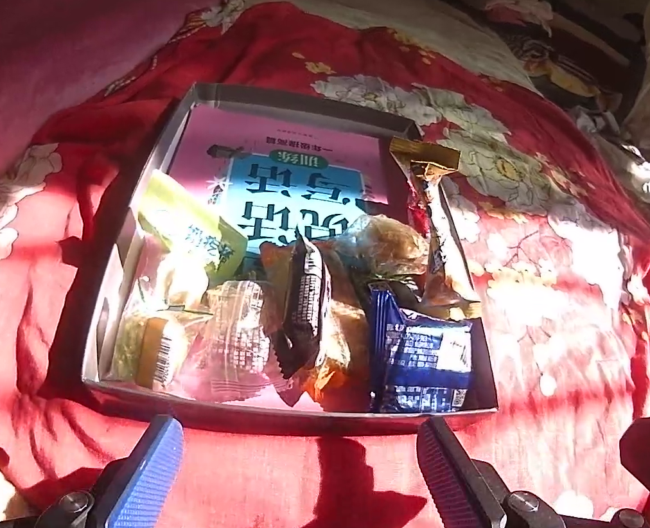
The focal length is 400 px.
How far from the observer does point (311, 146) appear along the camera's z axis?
1.164 ft

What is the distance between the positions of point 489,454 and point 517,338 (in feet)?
0.325

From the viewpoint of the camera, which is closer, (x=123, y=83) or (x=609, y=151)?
(x=123, y=83)

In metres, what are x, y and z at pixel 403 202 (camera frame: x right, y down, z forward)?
(0.067, -0.053, 0.334)

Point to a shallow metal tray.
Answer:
[299,103]

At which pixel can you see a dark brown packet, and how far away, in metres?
(309, 305), 0.188 metres

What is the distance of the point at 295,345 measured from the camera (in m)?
0.184

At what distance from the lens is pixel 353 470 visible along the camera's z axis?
18.8 cm

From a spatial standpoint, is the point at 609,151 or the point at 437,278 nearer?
the point at 437,278

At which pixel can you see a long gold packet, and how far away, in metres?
[434, 225], 0.202 metres

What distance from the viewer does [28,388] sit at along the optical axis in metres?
0.170

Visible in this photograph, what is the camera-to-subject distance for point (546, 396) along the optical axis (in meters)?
0.248

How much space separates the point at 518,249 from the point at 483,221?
40mm

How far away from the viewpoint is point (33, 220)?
0.804ft

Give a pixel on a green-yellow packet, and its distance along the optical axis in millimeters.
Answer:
[190,234], 216 millimeters

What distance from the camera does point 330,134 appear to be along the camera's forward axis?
374 mm

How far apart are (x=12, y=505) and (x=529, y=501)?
0.233 meters

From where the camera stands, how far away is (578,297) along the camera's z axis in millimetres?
316

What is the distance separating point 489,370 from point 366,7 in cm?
106.0

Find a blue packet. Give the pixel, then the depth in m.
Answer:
(424, 356), 0.200 m

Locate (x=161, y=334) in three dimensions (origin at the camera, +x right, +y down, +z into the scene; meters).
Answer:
(-0.075, 0.031, 0.170)

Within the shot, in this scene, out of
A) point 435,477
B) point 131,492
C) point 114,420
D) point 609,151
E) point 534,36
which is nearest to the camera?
point 131,492
